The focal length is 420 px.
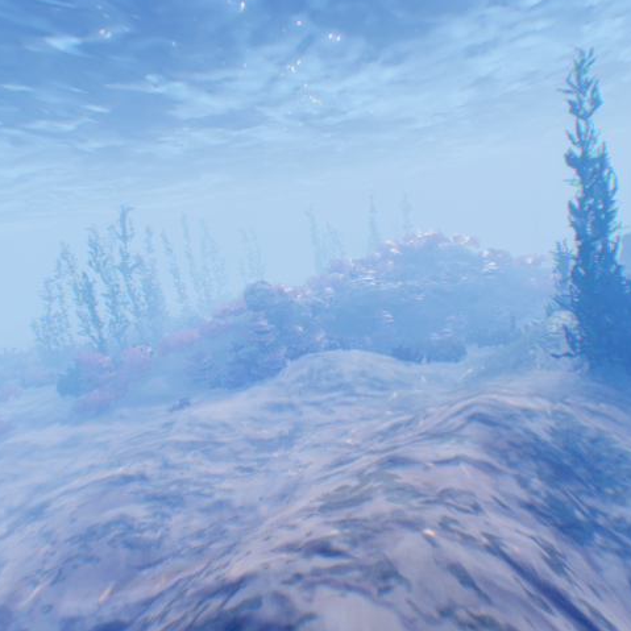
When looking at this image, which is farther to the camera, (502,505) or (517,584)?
(502,505)

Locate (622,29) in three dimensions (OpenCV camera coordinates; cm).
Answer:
(1435, -1348, 2017)

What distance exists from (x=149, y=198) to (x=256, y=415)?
1767 inches

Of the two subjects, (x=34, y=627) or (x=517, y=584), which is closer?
(x=517, y=584)

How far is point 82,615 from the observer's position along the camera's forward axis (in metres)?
5.38

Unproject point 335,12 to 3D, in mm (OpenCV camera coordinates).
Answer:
(634, -10186, 13738)

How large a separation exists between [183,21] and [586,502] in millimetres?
15432

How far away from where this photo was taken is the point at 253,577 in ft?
10.2

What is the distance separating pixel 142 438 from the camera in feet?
36.7

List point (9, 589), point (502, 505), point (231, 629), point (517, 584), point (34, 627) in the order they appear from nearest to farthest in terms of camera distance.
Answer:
point (231, 629), point (517, 584), point (502, 505), point (34, 627), point (9, 589)

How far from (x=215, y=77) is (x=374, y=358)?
1347 cm

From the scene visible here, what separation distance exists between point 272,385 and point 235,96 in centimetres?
1471

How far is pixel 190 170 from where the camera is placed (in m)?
36.4

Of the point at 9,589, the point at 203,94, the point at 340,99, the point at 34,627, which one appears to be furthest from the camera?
the point at 340,99

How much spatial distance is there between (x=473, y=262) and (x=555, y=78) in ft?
44.7

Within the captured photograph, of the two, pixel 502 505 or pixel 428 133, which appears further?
pixel 428 133

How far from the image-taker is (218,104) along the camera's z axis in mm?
20669

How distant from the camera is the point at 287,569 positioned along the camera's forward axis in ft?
10.2

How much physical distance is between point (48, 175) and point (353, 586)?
35.4 meters

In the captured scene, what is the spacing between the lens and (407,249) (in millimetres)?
23911

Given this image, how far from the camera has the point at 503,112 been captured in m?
34.2

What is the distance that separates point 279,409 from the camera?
1195 cm

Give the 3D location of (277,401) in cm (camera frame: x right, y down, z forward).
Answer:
(-116, 249, 1244)
